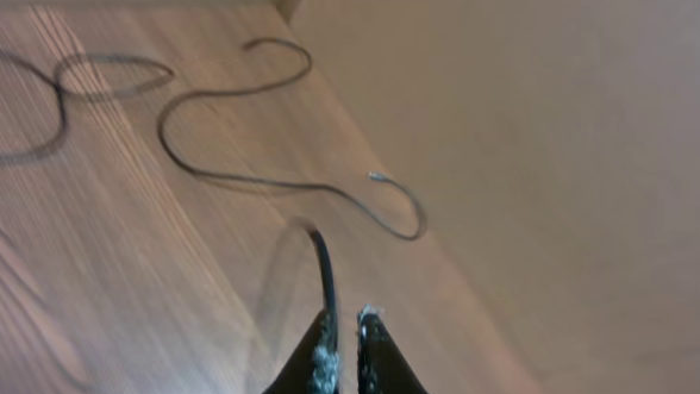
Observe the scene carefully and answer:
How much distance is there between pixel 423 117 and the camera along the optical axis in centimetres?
65.7

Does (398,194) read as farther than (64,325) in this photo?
Yes

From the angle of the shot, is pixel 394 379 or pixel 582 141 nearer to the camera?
pixel 394 379

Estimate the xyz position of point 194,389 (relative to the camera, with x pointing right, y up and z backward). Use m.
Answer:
(-0.162, -0.201, -0.403)

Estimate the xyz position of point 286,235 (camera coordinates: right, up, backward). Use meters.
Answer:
(-0.090, -0.054, -0.550)

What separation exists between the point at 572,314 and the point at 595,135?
288 millimetres

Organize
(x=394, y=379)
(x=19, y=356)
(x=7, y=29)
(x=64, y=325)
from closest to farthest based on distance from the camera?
(x=394, y=379) → (x=19, y=356) → (x=64, y=325) → (x=7, y=29)

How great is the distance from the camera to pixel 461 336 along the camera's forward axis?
25.17 inches

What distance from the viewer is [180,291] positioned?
440mm

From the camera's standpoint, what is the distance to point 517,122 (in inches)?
22.16

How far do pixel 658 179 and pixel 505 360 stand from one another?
14.95 inches

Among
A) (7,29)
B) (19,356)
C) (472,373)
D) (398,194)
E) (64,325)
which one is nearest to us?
(19,356)

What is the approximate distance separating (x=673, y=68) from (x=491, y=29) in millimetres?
222

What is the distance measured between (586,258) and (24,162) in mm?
728

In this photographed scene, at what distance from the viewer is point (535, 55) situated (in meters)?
0.519

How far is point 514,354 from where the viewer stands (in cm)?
68.8

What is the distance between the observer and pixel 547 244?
0.594 metres

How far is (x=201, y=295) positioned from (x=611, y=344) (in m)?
0.597

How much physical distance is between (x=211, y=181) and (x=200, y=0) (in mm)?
357

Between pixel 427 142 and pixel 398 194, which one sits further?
pixel 398 194

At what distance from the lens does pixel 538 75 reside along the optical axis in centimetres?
52.5

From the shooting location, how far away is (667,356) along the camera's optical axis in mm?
538

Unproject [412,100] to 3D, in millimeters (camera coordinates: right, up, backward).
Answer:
(107, 165, -660)
